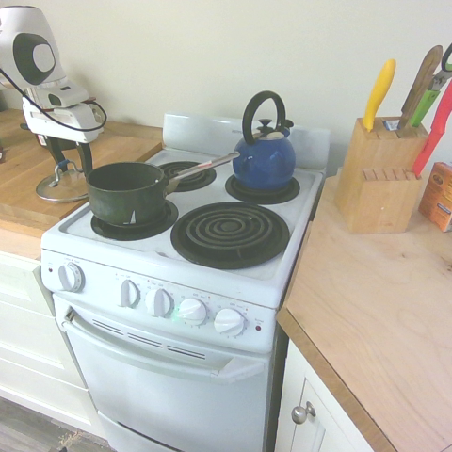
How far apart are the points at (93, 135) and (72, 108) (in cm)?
6.6
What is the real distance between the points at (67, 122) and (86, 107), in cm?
5.5
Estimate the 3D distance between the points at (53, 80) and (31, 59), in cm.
10.3
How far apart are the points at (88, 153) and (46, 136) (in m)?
0.115
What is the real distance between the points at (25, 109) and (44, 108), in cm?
9.0
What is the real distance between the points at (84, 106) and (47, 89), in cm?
7.3
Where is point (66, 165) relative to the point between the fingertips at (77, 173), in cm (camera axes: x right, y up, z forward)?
-3.4, 2.3, 1.4
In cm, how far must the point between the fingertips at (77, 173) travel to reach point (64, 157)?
5.3
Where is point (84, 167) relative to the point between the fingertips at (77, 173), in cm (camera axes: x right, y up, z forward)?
3.5, 0.8, -4.7
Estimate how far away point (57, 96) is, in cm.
72.1
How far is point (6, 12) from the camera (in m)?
0.654
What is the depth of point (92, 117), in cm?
76.8
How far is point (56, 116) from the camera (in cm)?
78.0
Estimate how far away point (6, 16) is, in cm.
65.0
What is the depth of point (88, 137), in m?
0.767
